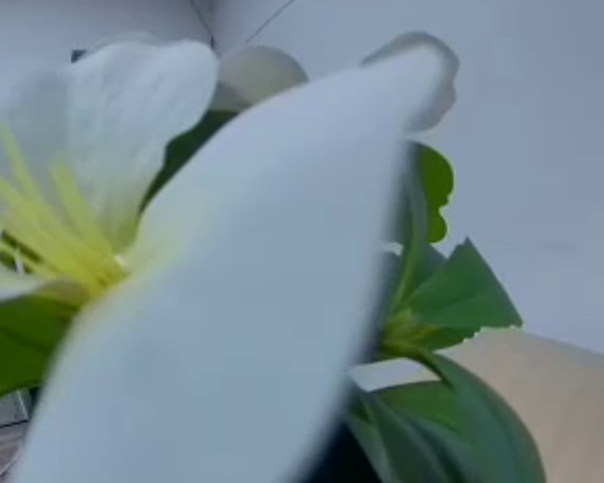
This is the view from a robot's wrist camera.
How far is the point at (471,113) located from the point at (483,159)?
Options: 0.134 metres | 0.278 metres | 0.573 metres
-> 0.134 metres
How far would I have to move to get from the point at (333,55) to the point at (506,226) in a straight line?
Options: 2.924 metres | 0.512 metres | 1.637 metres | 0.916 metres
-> 0.916 metres
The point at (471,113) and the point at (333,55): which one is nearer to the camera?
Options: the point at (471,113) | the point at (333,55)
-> the point at (471,113)
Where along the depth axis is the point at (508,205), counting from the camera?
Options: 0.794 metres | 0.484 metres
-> 0.794 metres
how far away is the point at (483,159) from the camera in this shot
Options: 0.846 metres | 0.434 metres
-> 0.846 metres
